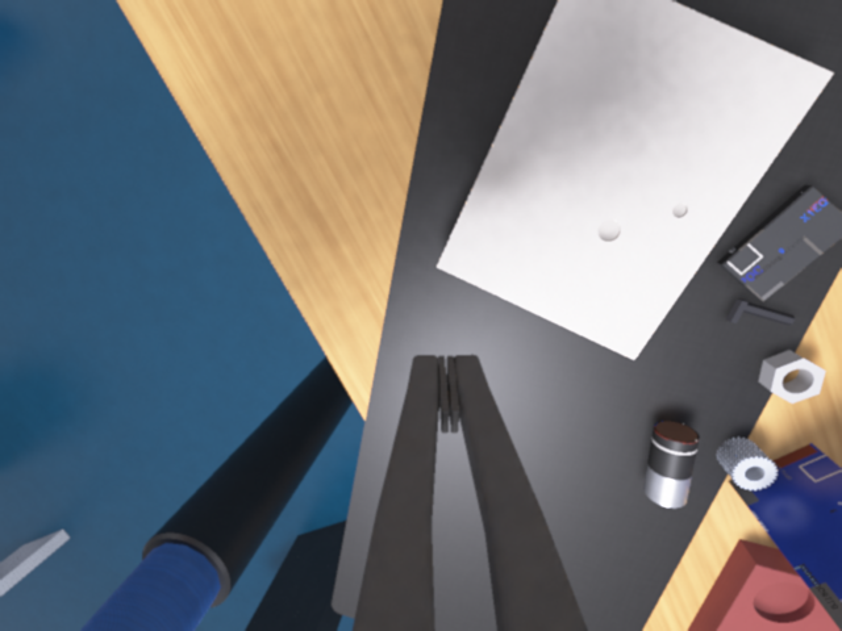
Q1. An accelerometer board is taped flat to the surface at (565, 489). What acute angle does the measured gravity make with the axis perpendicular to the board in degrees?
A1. 0°.

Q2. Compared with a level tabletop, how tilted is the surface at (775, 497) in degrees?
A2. 90°.

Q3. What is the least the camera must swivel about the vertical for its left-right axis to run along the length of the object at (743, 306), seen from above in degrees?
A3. 15°.

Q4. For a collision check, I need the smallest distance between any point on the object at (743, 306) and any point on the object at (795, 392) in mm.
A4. 18 mm.

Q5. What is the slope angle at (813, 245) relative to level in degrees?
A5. 0°.

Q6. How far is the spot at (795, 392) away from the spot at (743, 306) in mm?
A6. 62 mm.

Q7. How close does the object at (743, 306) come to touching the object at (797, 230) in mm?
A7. 3 mm.

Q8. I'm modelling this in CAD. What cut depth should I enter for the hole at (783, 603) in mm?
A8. 7 mm.

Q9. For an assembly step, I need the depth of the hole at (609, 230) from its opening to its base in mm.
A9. 4 mm.

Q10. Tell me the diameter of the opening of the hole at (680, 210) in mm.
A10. 8 mm.

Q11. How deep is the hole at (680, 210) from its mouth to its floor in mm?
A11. 4 mm.

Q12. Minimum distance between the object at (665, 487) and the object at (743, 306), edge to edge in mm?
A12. 74 mm.

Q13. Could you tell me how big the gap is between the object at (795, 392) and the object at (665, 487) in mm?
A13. 48 mm.

